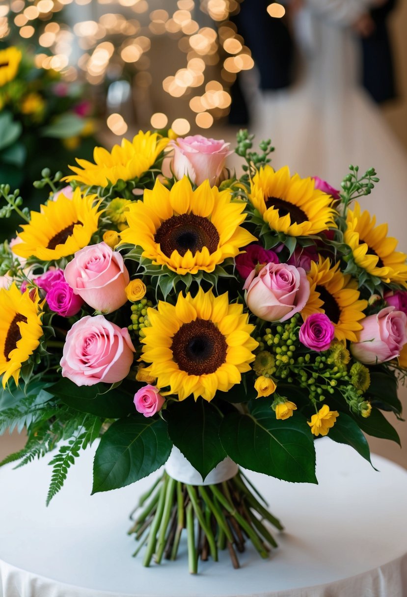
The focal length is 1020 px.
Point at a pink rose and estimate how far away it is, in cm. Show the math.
Location: (96, 352)
Opposite edges: (60, 365), (130, 340)
Span in the image = sqrt((130 - 60)^2 + (365 - 340)^2) = 74 px
True span: about 6.2 cm
Distance = focal length * true span / span in the image = 1020 * 6.2 / 74 = 85.5 cm
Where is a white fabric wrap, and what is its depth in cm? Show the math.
Location: (193, 474)
Opposite edges: (165, 466), (235, 474)
Span in the image = sqrt((235 - 165)^2 + (474 - 466)^2) = 70 px
True span: about 6.9 cm
Distance = focal length * true span / span in the image = 1020 * 6.9 / 70 = 100.5 cm
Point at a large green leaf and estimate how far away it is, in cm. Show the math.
Location: (270, 444)
Opposite edges: (224, 422), (314, 464)
Span in the image = sqrt((314 - 224)^2 + (464 - 422)^2) = 99 px
True span: about 8.7 cm
Distance = focal length * true span / span in the image = 1020 * 8.7 / 99 = 89.6 cm
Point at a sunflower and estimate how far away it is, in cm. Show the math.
Location: (187, 227)
Opposite edges: (127, 222), (255, 239)
Span in the image = sqrt((255 - 127)^2 + (239 - 222)^2) = 129 px
True span: about 11.1 cm
Distance = focal length * true span / span in the image = 1020 * 11.1 / 129 = 87.8 cm
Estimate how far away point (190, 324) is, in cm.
87.3
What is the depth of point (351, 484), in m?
1.142
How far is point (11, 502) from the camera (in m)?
1.104
